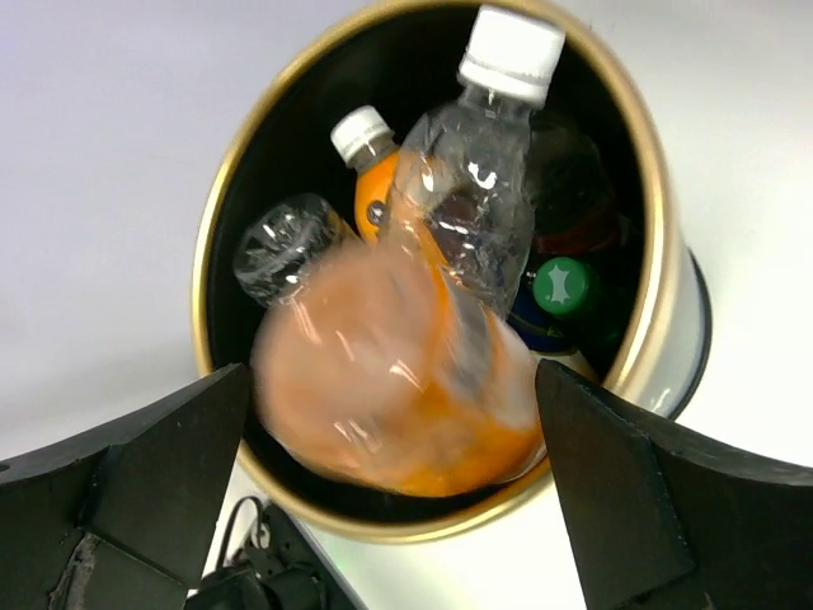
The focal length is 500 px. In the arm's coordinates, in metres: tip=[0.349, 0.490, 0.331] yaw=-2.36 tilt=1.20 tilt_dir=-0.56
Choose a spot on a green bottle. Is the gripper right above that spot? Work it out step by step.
Green bottle: at (591, 299)
Where the gripper would land: (391, 373)
Error right in the picture ~ 0.034 m
Error up in the picture ~ 0.049 m
Picture right, in the arm's axes = (cos(yaw), sin(yaw)) = (cos(-2.36), sin(-2.36)) = (-0.710, -0.704)
Picture up, in the arm's axes = (-sin(yaw), cos(yaw)) = (0.704, -0.710)
Move = error right * picture right + error up * picture up = 0.034 * (-0.710, -0.704) + 0.049 * (0.704, -0.710) = (0.010, -0.059) m
Target = tip + move = (0.349, 0.490) + (0.010, -0.059) = (0.359, 0.431) m
Distance to move = sqrt(0.010**2 + (-0.059)**2) = 0.060 m
Lined up (within 0.02 m)? 0.060 >= 0.02, so no
